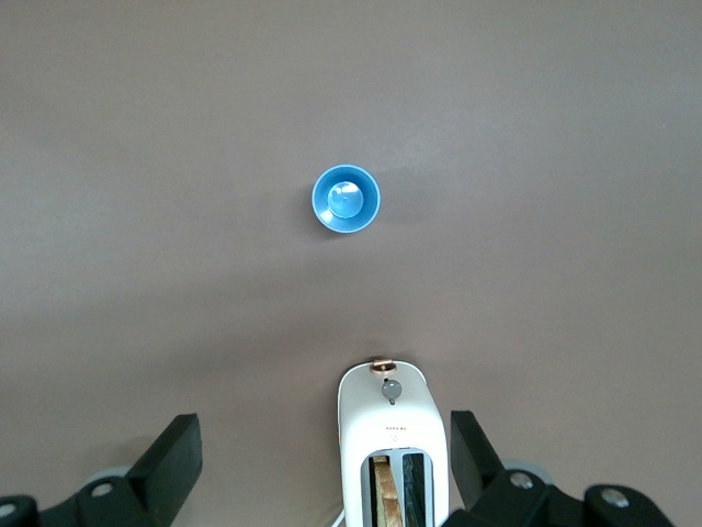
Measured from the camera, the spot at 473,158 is 61.0 centimeters away.
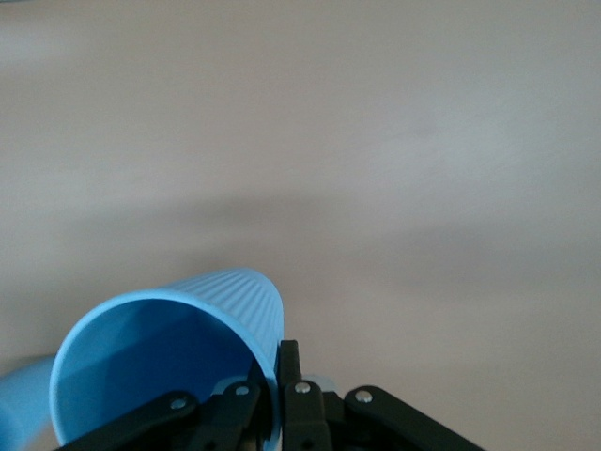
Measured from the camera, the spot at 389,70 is 35.8 centimeters away.
